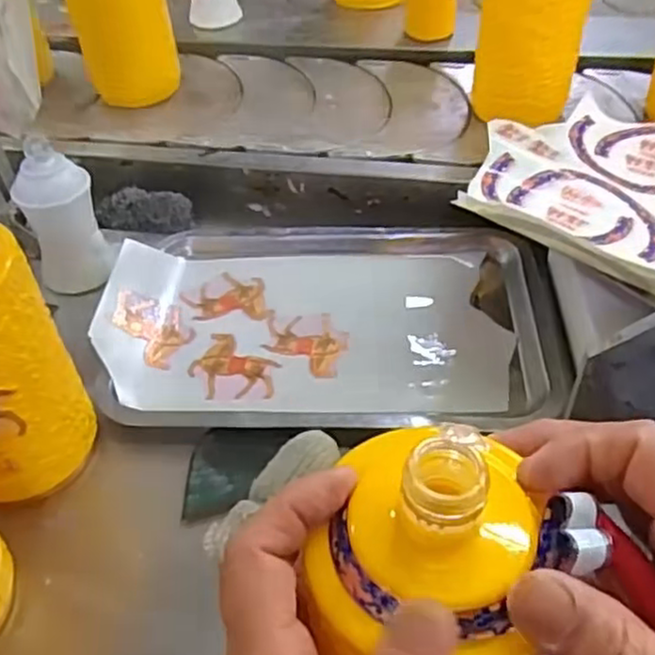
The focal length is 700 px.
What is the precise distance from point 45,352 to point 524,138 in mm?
397

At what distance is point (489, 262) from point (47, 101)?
19.26 inches

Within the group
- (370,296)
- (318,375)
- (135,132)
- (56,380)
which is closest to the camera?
(56,380)

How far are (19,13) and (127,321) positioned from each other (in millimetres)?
220

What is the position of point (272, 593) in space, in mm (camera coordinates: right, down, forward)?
(-16, 79, 208)

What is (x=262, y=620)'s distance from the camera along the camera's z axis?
204 millimetres

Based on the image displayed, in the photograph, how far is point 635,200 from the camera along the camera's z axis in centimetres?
52.8

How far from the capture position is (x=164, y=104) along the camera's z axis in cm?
71.0

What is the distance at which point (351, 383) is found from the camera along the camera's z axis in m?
0.48

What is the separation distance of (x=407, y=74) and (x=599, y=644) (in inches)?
25.13

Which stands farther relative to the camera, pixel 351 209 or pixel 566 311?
pixel 351 209

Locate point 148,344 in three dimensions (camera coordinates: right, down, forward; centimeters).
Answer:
(-12.9, 1.3, 50.0)

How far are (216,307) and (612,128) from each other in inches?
14.37

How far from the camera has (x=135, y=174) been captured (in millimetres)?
623

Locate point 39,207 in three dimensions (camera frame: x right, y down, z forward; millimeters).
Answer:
(-208, -87, 504)

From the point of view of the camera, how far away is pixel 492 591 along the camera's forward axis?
20.3 centimetres

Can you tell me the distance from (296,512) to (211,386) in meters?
0.27

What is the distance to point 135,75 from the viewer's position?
679 mm

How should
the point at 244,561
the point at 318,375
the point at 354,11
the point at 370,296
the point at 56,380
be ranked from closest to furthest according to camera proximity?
1. the point at 244,561
2. the point at 56,380
3. the point at 318,375
4. the point at 370,296
5. the point at 354,11

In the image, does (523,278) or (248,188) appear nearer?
(523,278)

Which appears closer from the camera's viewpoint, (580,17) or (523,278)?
(523,278)

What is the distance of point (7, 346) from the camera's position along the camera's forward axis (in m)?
0.35

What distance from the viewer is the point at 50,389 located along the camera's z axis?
1.279 ft
